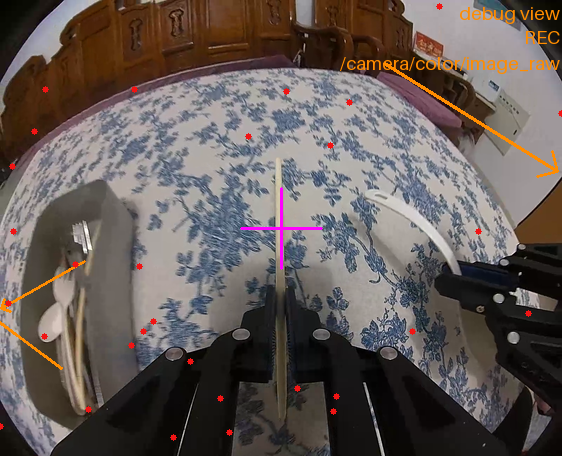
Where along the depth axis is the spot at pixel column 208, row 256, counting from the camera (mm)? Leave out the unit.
170

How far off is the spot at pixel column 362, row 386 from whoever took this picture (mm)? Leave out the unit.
51

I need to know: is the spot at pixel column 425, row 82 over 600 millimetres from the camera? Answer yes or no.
yes

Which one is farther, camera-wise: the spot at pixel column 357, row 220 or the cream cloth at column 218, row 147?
cream cloth at column 218, row 147

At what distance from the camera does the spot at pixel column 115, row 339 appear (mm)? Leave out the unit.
103

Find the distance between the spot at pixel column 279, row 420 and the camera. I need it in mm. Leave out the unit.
111

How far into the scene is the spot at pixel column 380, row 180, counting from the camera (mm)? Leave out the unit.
227

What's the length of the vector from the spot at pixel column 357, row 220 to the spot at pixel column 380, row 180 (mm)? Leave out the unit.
74

